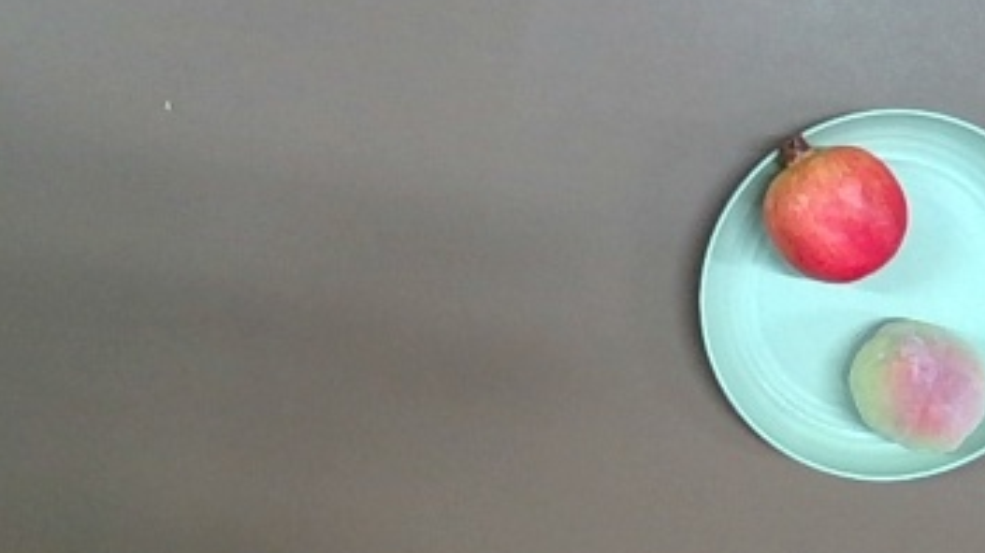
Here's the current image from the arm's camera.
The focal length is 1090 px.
width of the pomegranate at <834, 206>:
3.1 inches
the pomegranate at <834, 206> distance to camera:
23.2 inches
camera-to-pale green round plate distance:
25.8 inches
